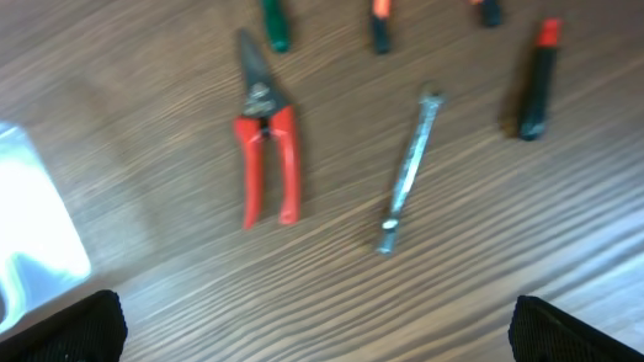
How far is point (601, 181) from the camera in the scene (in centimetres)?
32.7

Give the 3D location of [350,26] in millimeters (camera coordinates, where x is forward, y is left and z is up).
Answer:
(341, -25, 134)

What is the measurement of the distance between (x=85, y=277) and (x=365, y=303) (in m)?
0.252

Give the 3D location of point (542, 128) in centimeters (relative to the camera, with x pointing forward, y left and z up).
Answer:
(31.5, -17.4, 4.2)

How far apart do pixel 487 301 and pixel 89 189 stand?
0.362 m

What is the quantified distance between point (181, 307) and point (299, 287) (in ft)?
0.352

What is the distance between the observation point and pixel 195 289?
0.354m

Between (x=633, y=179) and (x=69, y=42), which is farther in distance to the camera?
(x=69, y=42)

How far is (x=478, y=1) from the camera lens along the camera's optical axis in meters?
0.323

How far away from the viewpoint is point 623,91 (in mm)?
325

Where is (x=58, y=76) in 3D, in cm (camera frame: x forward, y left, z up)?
(36.1, 24.4, 9.7)

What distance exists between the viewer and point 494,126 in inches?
13.11

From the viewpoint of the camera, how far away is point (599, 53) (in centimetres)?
32.6

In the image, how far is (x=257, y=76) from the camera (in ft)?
1.118

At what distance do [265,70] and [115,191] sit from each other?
174 mm

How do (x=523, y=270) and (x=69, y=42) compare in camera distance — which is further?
(x=69, y=42)

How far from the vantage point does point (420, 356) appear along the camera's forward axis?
340mm

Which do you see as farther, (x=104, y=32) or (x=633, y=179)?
(x=104, y=32)

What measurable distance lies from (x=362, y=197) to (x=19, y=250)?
0.320 meters

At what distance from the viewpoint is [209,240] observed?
0.352 m

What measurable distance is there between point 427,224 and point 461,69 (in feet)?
0.439
